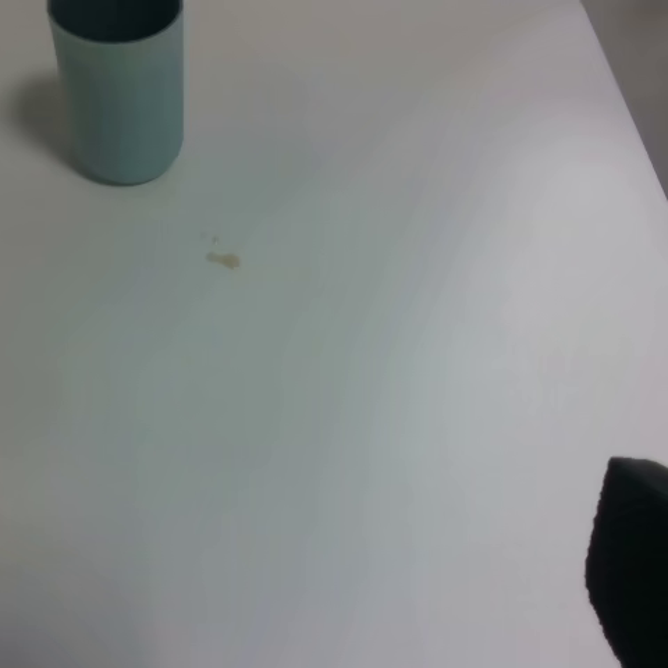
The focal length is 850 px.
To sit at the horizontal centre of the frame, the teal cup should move right.
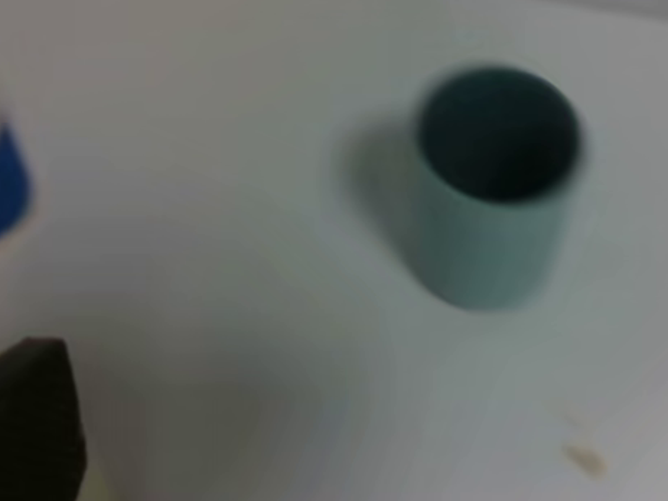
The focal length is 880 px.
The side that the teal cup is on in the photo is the right.
